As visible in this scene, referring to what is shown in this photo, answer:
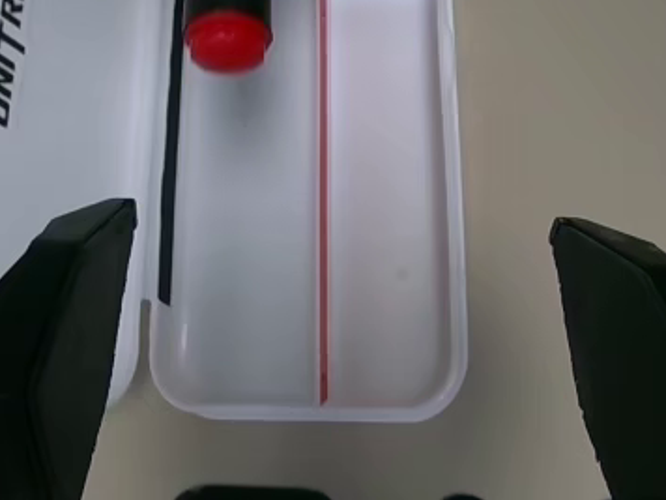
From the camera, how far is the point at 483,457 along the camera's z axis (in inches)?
7.68

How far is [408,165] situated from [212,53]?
0.264 ft

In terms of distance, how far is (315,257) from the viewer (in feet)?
0.692

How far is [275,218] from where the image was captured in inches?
8.48

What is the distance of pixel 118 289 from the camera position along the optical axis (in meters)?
0.114

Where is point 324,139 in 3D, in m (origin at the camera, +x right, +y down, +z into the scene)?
(-0.003, -0.033, 0.218)

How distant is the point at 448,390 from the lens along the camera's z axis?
0.196 meters

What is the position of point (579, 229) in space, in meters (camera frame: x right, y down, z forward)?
(0.037, -0.003, 0.113)

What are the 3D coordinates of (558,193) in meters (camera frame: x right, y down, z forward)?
(0.062, -0.016, 0.206)

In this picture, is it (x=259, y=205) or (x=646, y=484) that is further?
(x=259, y=205)

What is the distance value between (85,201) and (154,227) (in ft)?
0.071

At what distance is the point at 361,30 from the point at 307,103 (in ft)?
0.094

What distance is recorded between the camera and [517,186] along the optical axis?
0.685 feet

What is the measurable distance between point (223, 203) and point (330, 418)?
0.070 metres

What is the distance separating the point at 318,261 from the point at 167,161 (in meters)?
0.057

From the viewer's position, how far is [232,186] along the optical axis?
0.220 meters

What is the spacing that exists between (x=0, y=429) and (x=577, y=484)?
0.152 metres

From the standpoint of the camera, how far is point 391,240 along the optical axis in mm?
209

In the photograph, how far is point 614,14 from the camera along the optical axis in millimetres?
214

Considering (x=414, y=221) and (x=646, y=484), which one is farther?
(x=414, y=221)

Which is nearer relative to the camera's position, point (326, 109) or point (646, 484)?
point (646, 484)
